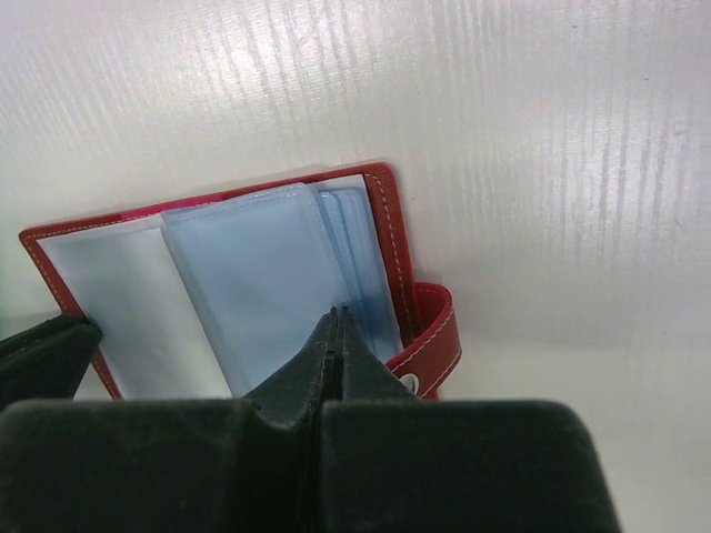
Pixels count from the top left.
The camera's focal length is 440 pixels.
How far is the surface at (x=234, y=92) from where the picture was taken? 13.3 centimetres
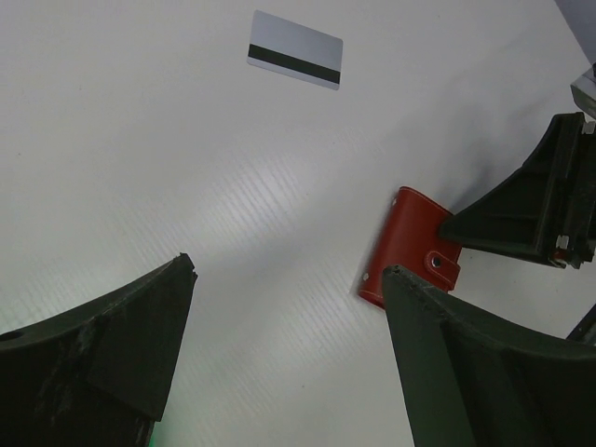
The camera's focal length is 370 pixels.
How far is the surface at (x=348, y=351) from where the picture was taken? 29.3 centimetres
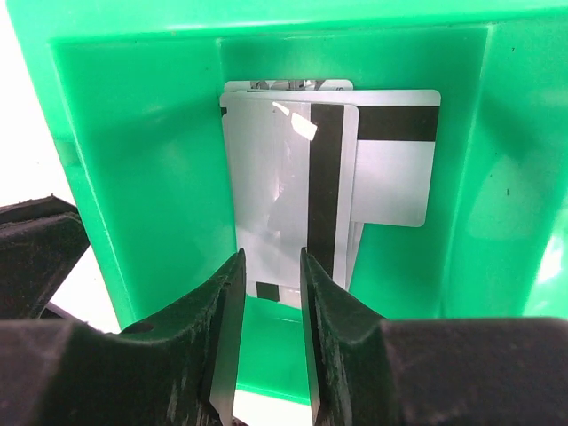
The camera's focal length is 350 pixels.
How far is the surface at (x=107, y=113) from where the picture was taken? 9.3 centimetres
